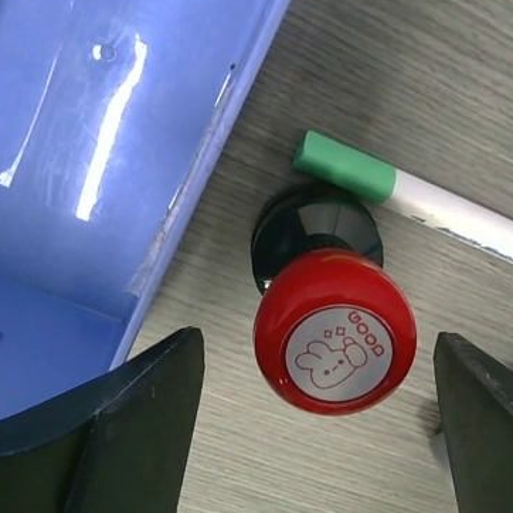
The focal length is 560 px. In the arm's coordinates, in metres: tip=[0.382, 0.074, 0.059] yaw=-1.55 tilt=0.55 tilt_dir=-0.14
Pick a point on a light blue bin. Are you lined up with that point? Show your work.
Light blue bin: pixel (61, 80)
Going straight down, the gripper lands at: (316, 341)
Gap right in the picture ≈ -0.070 m
Gap up in the picture ≈ 0.066 m
Picture right, in the arm's axes = (cos(yaw), sin(yaw)) = (cos(-1.55), sin(-1.55)) = (0.021, -1.000)
Picture up, in the arm's axes = (-sin(yaw), cos(yaw)) = (1.000, 0.021)
Move = gap right × picture right + gap up × picture up = -0.070 × (0.021, -1.000) + 0.066 × (1.000, 0.021) = (0.065, 0.071) m
Goal = tip + move = (0.382, 0.074) + (0.065, 0.071) = (0.447, 0.145) m
Length of the move = √(0.065² + 0.071²) = 0.096 m
Lined up (within 0.02 m)? 0.096 ≥ 0.02, so no
